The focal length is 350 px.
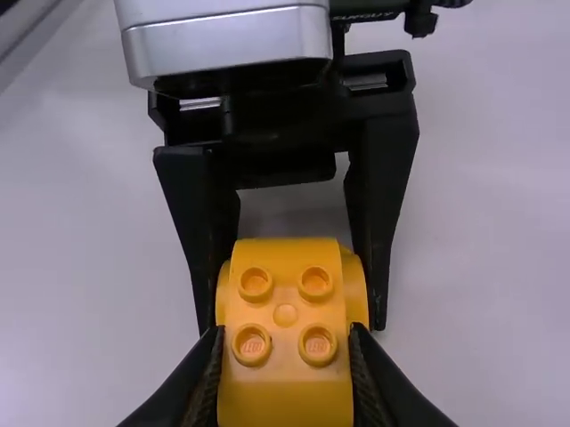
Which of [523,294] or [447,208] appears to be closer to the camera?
[523,294]

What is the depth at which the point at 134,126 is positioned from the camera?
0.248 meters

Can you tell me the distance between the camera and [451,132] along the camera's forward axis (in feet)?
0.698

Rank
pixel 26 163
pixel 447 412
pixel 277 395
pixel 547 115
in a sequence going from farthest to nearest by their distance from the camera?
1. pixel 26 163
2. pixel 547 115
3. pixel 447 412
4. pixel 277 395

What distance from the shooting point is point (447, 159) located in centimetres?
19.9

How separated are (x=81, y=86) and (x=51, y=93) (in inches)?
0.99

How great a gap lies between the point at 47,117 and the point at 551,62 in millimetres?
375

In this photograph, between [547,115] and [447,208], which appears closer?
[447,208]

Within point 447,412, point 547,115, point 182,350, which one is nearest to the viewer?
point 447,412

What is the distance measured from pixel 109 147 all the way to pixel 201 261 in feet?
0.510

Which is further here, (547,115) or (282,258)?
(547,115)

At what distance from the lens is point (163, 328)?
15.4 centimetres

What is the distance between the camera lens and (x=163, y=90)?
0.091 meters

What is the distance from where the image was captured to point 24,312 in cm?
16.5

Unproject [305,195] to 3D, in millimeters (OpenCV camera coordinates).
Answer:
(10, -12, 193)

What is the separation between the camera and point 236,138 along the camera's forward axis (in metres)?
0.120

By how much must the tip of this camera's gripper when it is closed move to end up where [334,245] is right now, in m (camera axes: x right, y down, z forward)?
(0.014, -0.026, 0.008)

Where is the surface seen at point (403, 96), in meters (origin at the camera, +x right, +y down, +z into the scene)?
(0.038, -0.040, 0.114)

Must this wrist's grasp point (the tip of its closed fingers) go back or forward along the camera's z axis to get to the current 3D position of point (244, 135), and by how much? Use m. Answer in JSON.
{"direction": "forward", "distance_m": 0.024}

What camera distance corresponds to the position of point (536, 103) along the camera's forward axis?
8.72 inches

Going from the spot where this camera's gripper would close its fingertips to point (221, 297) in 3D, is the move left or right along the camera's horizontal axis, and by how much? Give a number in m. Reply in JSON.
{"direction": "left", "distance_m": 0.020}

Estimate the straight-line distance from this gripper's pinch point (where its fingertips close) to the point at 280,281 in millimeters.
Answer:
18

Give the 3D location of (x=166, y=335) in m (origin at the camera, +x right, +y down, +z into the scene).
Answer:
(-0.052, 0.052, 0.151)

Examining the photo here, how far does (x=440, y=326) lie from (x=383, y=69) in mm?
104

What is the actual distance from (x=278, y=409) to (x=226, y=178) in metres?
0.092

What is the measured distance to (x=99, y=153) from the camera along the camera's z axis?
0.765 ft

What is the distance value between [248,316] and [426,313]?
90mm
